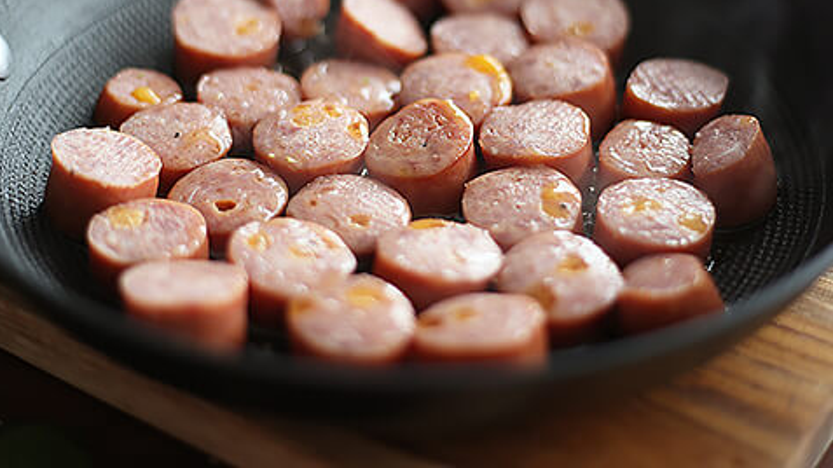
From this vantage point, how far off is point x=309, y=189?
around 17.6 in
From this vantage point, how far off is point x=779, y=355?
around 16.2 in
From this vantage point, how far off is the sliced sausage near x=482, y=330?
around 14.9 in
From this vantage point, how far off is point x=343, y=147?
around 18.2 in
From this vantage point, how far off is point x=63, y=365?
around 16.3 in
